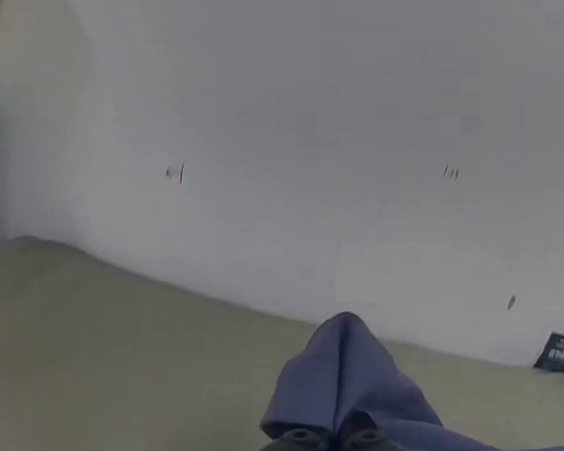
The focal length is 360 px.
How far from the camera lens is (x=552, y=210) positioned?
2.634 ft

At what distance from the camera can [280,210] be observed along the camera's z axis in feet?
2.891

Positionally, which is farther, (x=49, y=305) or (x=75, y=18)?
(x=75, y=18)

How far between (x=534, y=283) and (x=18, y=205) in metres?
1.543

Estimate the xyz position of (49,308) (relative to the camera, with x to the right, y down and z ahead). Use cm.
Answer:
(-46.9, 15.0, 62.7)

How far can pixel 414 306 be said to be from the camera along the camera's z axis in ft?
2.985

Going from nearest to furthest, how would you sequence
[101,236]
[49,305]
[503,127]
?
[49,305] → [503,127] → [101,236]

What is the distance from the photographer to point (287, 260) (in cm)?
90.9

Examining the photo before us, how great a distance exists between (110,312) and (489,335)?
998 mm

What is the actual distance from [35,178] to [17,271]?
1.115 ft

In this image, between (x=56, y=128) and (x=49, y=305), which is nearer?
(x=49, y=305)

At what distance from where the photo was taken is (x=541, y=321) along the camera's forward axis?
88.7cm

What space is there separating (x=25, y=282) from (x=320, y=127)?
74.6 centimetres

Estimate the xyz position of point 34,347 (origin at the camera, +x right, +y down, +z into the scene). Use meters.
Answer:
(-0.429, 0.191, 0.514)

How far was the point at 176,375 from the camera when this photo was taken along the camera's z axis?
575mm

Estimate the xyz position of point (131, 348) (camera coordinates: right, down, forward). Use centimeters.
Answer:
(-28.0, 21.4, 60.8)

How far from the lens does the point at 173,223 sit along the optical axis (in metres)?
0.915

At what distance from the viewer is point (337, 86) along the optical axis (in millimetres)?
796

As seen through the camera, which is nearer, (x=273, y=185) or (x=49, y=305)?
(x=49, y=305)

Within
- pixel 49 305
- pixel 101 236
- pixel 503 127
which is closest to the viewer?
pixel 49 305

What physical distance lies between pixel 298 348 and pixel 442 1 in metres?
0.883

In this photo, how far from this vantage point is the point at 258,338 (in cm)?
76.4

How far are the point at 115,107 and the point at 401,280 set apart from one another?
86.1cm
